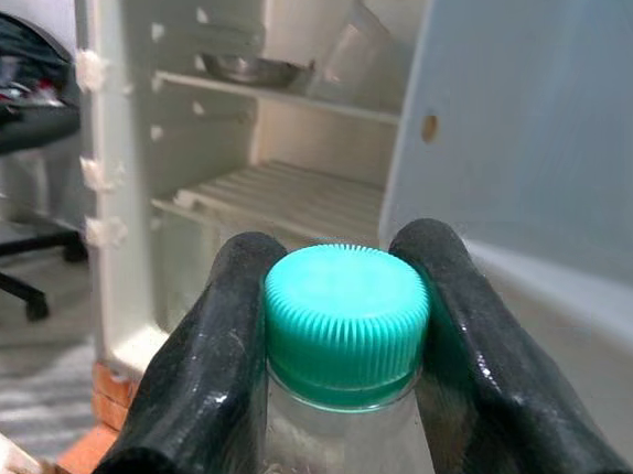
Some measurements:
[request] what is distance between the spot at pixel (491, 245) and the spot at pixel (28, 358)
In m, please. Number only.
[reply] 1.044
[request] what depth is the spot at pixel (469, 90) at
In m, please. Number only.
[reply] 0.240
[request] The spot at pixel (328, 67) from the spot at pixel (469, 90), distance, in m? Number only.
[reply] 0.413
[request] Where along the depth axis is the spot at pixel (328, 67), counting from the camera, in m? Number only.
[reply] 0.616
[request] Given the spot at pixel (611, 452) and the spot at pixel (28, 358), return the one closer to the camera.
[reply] spot at pixel (611, 452)
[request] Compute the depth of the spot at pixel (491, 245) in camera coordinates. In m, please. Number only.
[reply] 0.247
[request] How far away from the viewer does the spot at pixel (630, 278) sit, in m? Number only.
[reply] 0.222
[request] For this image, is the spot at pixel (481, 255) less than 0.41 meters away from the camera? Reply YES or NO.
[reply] YES
